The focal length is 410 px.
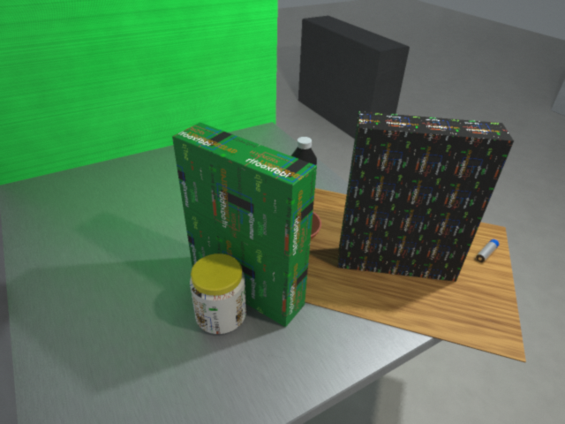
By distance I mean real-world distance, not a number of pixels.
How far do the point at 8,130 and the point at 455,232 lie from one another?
0.951 m

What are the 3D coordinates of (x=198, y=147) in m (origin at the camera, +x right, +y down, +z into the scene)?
(-0.117, -0.090, 0.573)

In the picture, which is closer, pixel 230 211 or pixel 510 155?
pixel 230 211

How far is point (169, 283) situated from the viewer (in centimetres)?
74.6

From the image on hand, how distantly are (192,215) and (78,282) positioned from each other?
0.261 meters

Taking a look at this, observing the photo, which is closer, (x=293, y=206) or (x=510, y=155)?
(x=293, y=206)

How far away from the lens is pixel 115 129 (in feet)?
3.408

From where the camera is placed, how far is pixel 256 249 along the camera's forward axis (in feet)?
2.015

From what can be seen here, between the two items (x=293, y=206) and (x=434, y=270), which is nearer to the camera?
(x=293, y=206)

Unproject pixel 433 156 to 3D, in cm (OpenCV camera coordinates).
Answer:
(22.4, -8.2, 61.6)

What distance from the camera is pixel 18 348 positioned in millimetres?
634

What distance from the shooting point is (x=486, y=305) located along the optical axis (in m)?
0.720

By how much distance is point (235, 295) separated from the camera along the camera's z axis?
2.031 ft

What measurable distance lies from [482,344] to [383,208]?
10.39 inches

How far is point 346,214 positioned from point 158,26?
0.640 metres

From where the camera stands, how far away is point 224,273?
623 millimetres

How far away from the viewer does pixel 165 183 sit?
3.266ft
